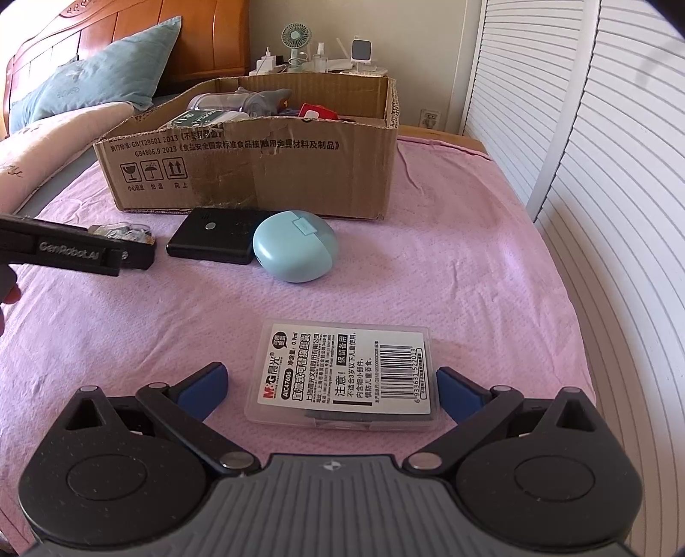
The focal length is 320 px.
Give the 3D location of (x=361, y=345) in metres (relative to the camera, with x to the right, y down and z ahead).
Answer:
(0.014, 0.025, 0.155)

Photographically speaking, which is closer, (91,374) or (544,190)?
(91,374)

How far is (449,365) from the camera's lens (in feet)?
0.515

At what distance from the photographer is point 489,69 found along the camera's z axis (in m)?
0.772

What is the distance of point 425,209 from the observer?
0.842ft

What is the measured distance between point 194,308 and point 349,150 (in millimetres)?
138

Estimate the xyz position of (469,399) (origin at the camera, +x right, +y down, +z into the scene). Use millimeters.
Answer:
(47, 36, 98)

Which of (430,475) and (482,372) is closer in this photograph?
(430,475)

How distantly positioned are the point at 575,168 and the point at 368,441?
53.1 cm

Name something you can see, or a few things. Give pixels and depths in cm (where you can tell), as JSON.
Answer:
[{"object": "clear labelled case", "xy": [347, 377]}, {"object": "black case", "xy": [214, 236], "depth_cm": 21.0}, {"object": "blue case", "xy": [296, 247], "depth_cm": 18.7}, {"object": "cardboard box", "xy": [257, 172], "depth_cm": 21.0}]

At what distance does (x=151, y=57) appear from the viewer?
2.354 feet

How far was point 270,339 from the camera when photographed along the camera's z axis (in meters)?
0.155

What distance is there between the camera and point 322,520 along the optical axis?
0.136ft

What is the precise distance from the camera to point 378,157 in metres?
0.191

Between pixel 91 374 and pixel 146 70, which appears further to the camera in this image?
pixel 146 70

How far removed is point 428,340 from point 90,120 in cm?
97.2

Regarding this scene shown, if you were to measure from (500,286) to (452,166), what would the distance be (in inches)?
7.15

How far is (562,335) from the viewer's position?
0.533 feet
